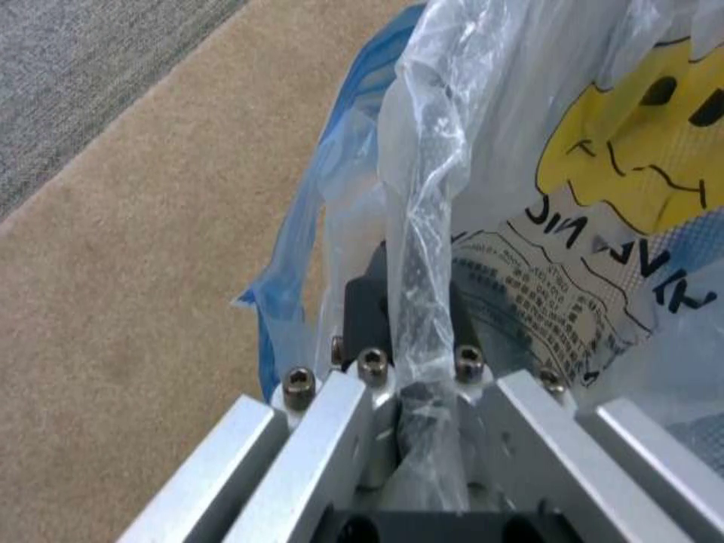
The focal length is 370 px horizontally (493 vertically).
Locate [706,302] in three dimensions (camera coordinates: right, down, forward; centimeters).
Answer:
(20.4, 1.3, 21.4)

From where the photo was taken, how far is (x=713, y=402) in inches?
8.42

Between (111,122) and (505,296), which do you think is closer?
(505,296)

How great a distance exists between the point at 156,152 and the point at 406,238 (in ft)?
1.474

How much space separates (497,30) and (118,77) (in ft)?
1.664

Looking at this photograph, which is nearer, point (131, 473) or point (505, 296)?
point (505, 296)

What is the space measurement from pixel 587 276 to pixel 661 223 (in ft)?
0.176

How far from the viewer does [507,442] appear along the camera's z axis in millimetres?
87

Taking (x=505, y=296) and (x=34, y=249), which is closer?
(x=505, y=296)

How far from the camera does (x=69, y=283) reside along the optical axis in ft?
1.324

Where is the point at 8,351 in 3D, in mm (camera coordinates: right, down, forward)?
(-375, 62, 379)

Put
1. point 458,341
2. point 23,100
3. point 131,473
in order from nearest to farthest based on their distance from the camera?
1. point 458,341
2. point 131,473
3. point 23,100

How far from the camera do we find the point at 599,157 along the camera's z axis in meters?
0.219

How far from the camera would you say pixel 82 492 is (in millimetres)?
359

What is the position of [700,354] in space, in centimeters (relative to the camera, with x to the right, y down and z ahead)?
(20.5, 3.7, 21.9)

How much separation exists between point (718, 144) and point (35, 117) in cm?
64.2

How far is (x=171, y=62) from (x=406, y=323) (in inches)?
20.51

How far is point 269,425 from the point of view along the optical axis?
3.27 inches

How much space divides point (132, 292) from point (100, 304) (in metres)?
0.034

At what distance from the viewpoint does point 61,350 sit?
387mm

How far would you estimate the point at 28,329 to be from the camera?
0.387 meters

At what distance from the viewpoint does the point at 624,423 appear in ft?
0.258

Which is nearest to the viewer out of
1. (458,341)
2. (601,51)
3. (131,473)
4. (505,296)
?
(458,341)
